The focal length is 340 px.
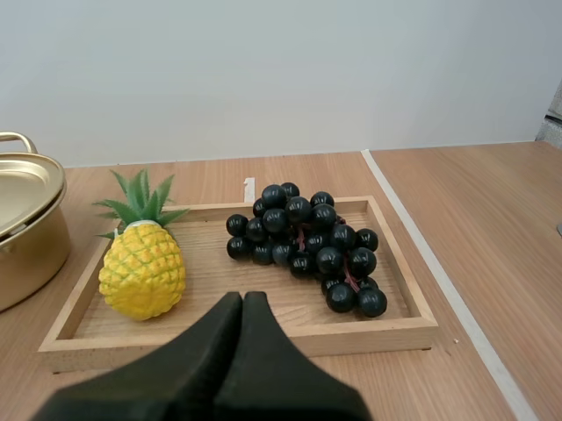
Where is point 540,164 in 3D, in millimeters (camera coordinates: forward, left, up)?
(441, -337, 65)

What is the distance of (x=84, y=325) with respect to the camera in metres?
0.25

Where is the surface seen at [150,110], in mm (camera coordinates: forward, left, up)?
(433, 169, 132)

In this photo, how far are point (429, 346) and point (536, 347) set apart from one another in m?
0.07

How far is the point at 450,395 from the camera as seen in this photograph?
0.21 metres

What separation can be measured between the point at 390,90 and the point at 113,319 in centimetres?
40.3

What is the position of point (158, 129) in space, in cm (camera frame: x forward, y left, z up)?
(44.8, 16.5, 11.2)

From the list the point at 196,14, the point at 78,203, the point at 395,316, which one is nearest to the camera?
the point at 395,316

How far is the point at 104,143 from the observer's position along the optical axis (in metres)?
0.46

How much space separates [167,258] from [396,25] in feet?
1.20

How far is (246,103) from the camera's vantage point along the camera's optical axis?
0.43 metres

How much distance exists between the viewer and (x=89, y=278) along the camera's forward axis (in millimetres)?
268

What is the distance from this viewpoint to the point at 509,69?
0.43 m

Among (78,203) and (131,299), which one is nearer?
(131,299)

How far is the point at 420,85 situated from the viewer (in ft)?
1.43

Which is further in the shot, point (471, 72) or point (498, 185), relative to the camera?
point (471, 72)

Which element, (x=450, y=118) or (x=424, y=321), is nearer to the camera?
(x=424, y=321)

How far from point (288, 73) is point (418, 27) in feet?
0.53

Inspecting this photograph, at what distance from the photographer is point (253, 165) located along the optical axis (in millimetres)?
462

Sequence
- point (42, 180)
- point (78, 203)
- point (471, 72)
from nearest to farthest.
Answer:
point (42, 180) < point (78, 203) < point (471, 72)

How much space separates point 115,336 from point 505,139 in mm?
547

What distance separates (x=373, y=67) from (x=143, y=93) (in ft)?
0.94

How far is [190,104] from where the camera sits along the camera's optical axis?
0.43 meters
